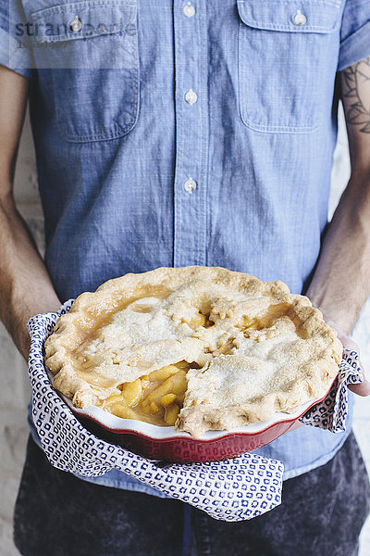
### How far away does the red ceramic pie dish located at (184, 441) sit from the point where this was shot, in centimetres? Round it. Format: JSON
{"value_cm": 71}

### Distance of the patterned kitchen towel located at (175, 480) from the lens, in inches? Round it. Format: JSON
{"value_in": 28}

